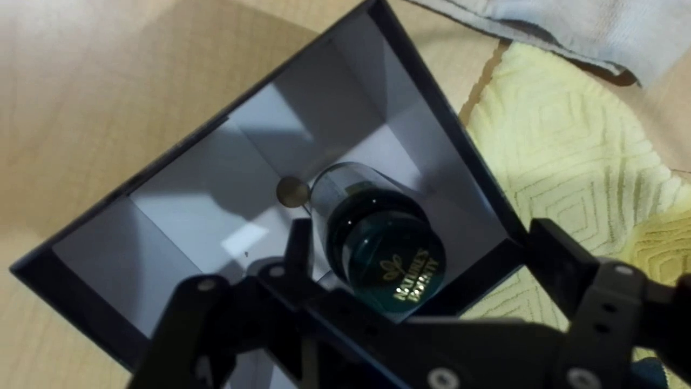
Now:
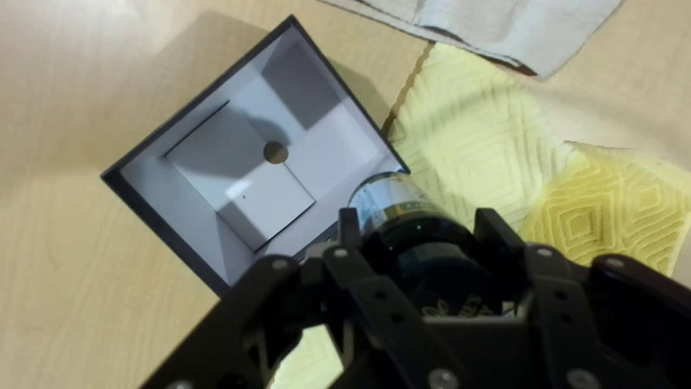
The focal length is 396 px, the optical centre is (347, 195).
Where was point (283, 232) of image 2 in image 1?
hidden
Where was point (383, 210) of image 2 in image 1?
moved
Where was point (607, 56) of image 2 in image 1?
out of view
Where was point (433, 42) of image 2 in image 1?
[507, 42]
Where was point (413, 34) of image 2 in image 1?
[483, 30]
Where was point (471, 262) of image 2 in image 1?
moved
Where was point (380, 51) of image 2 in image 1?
[438, 53]
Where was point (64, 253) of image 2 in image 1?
out of view
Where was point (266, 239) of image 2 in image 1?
hidden
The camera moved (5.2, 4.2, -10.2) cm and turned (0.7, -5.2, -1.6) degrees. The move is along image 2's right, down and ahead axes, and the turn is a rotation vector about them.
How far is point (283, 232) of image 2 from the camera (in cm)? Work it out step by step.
In image 1: hidden, so can't triangulate
Depth ≈ 37.1 cm
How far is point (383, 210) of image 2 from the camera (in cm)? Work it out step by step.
In image 1: it moved, so can't triangulate
Depth ≈ 16.9 cm
